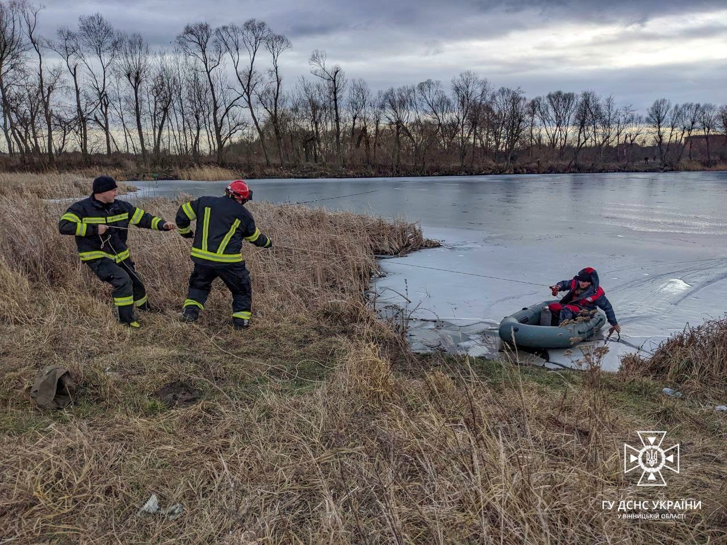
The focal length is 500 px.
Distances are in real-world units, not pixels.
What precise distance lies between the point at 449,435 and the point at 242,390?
1585mm

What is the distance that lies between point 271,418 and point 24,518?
1235 mm

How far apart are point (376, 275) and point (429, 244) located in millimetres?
2253

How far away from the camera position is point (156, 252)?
21.0 feet

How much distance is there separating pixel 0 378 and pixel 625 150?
6633 cm

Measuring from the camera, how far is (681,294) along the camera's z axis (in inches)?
242

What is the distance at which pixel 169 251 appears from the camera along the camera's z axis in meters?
6.44

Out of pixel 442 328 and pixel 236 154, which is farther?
pixel 236 154

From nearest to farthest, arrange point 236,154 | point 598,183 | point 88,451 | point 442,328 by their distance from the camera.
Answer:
point 88,451
point 442,328
point 598,183
point 236,154

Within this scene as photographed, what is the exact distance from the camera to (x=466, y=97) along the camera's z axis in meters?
42.5

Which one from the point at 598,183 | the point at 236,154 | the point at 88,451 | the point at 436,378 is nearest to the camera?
the point at 88,451

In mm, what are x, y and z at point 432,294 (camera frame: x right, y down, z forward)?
(894, 283, 6465)

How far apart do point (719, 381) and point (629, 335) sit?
1.31 m

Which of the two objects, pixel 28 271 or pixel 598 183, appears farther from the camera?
pixel 598 183

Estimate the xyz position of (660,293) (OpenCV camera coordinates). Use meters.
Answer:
(3.70, 0.26, 6.22)

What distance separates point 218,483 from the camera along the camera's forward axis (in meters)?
2.32

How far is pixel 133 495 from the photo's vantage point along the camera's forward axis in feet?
7.50

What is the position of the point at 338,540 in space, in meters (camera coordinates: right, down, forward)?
(-0.10, 1.04, 1.94)

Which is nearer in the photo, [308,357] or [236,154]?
[308,357]

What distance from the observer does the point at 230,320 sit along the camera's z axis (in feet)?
16.4

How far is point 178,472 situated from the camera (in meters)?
2.46

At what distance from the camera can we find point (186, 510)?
86.3 inches

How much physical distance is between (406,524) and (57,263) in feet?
18.5
